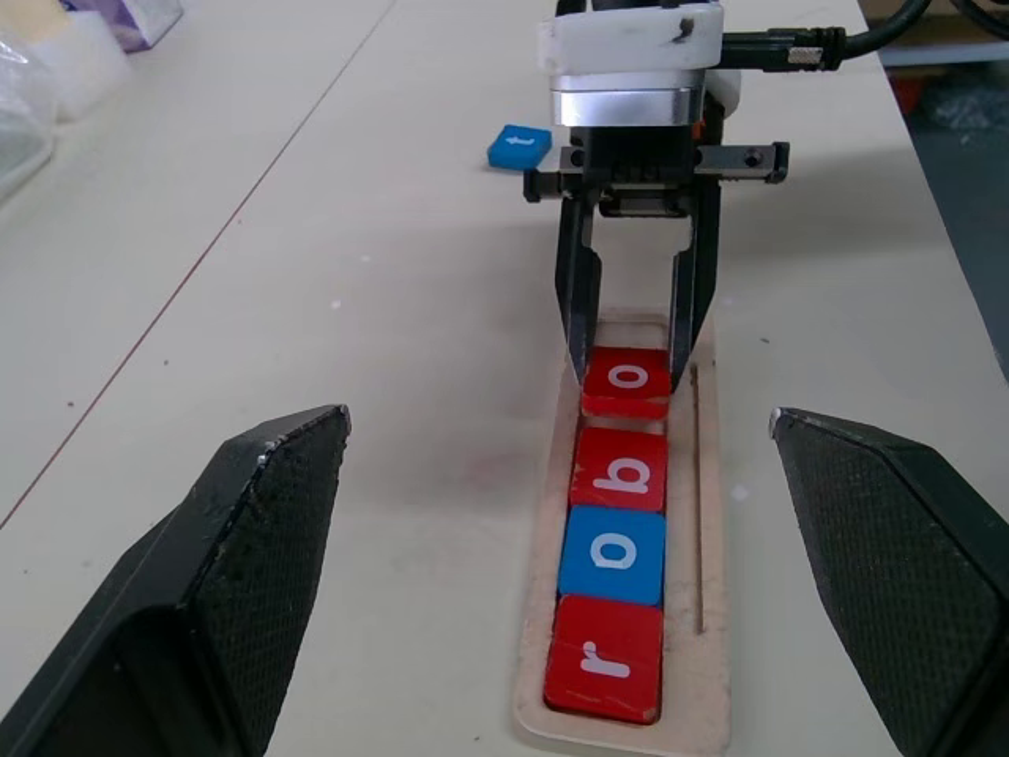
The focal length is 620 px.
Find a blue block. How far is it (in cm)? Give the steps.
Position in the image: (615, 548)
Opposite edges: (564, 549), (662, 560)
Size in pixels = √((662 - 564)² + (560 - 549)²) = 99 px
Actual size ≈ 3.1 cm
Depth = focal length · actual size / size in pixels = 620 · 3.1 / 99 = 19.4 cm
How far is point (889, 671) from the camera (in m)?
0.072
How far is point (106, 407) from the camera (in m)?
0.272
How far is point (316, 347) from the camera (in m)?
0.279
